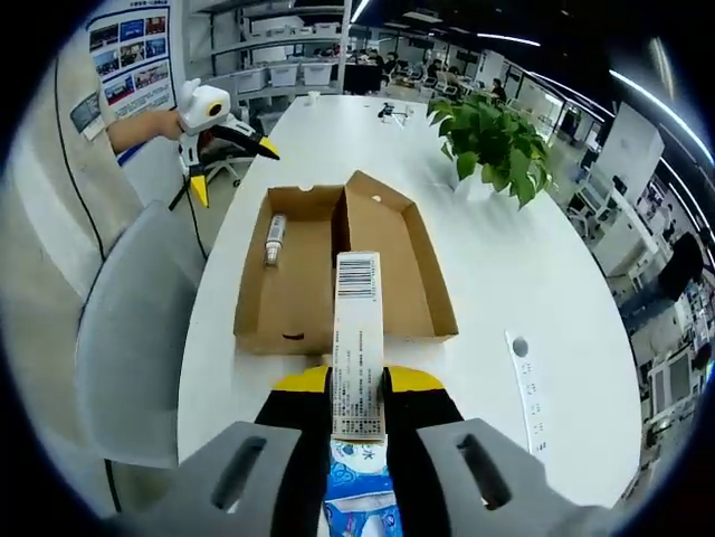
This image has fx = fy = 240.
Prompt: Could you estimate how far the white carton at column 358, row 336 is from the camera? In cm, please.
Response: 12.5 cm.

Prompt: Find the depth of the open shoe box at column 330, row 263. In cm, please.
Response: 42.8 cm.

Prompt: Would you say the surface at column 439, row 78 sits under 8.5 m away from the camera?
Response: Yes.

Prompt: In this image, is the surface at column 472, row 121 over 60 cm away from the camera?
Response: No.

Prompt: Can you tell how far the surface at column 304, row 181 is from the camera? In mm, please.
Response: 588 mm.

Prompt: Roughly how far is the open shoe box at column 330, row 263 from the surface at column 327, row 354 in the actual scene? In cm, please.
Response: 16.8 cm.

